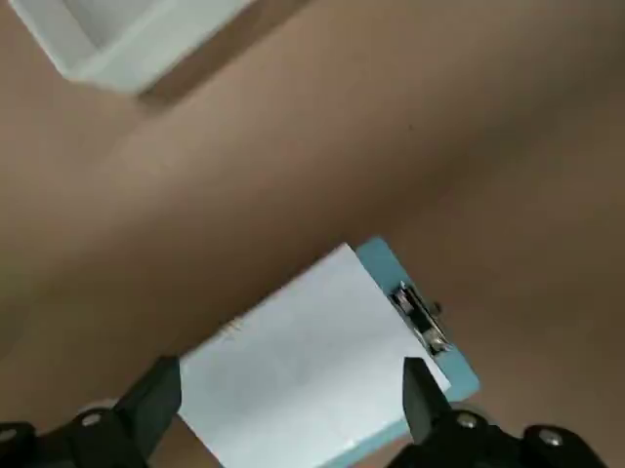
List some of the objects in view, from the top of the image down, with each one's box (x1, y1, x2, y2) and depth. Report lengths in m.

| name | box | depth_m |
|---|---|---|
| white tray | [10, 0, 252, 94] | 0.342 |
| blue clipboard | [323, 237, 479, 468] | 0.441 |
| white paper sheet | [180, 245, 449, 468] | 0.461 |

